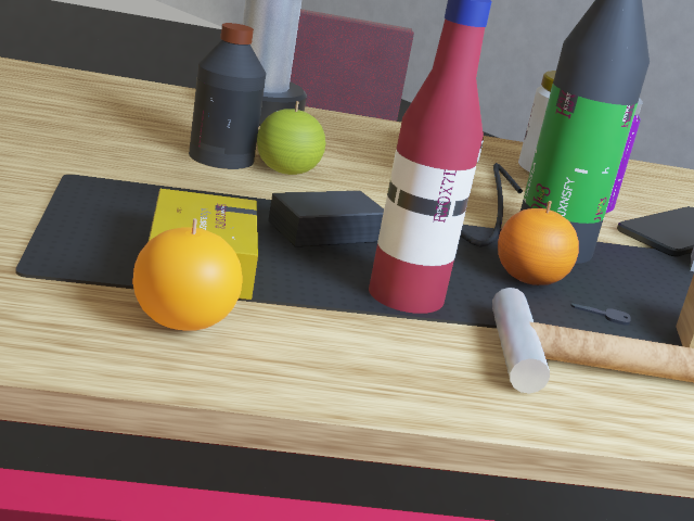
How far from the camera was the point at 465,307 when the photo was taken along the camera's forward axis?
764 mm

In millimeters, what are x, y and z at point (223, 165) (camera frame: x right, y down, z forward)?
(-120, -93, 964)

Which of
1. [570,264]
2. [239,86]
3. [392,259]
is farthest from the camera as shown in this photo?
[239,86]

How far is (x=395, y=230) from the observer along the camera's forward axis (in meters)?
0.722

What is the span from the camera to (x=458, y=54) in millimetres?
676

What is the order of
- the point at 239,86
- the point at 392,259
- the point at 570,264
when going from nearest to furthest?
the point at 392,259 → the point at 570,264 → the point at 239,86

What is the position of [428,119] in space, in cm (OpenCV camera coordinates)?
(5.7, -9.8, 68.6)

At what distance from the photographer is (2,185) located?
836 millimetres

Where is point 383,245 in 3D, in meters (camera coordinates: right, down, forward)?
(0.027, -0.011, 0.735)

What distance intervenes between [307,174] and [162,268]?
386 millimetres

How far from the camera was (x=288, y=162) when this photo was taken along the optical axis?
95.3 cm

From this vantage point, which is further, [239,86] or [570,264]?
[239,86]

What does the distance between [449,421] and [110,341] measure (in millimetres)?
222

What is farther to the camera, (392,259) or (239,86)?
(239,86)

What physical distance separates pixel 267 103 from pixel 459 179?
1.472 ft

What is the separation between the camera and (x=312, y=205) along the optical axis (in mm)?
830

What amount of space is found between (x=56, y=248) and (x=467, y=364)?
31.5 cm

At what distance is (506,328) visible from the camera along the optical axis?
2.281ft

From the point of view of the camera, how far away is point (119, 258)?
0.740 m

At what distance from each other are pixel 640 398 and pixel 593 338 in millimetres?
53

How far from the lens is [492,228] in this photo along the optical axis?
36.83 inches

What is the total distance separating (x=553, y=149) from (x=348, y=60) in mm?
1335
